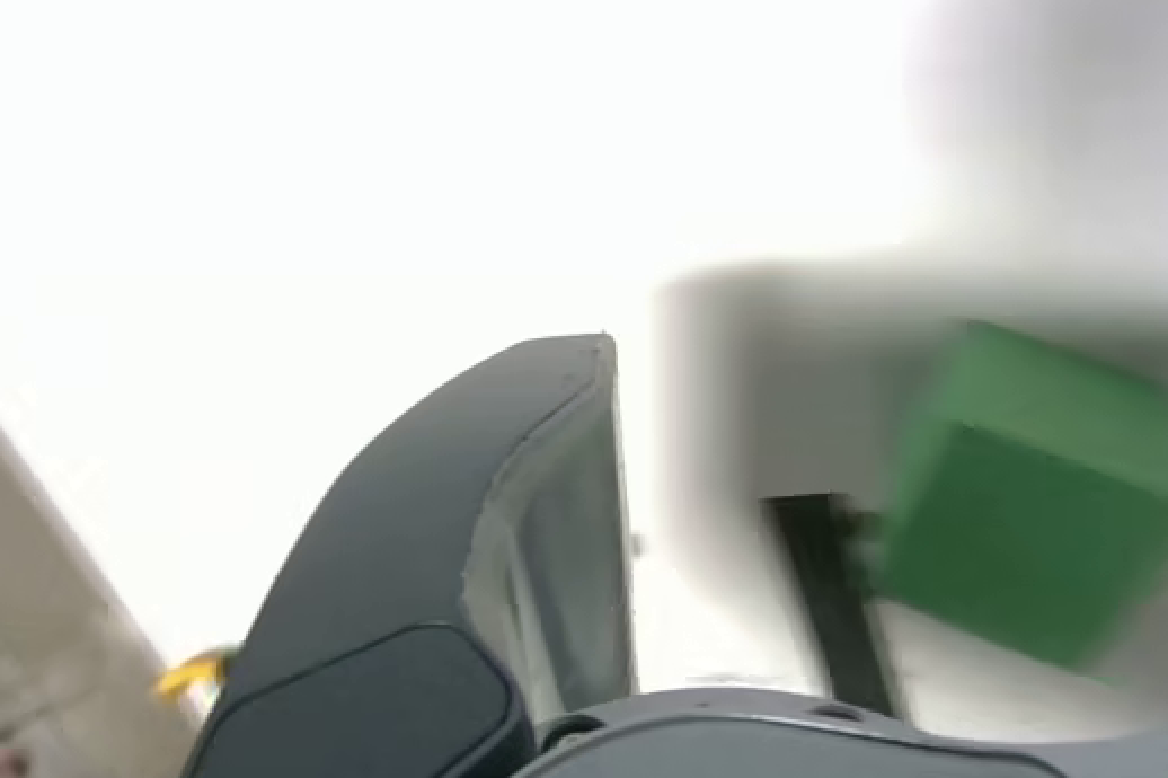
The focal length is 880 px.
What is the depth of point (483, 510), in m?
0.085
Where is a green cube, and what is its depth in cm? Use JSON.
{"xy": [1047, 497], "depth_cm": 13.6}
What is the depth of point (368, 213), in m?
0.208
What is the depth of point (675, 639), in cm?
24.2
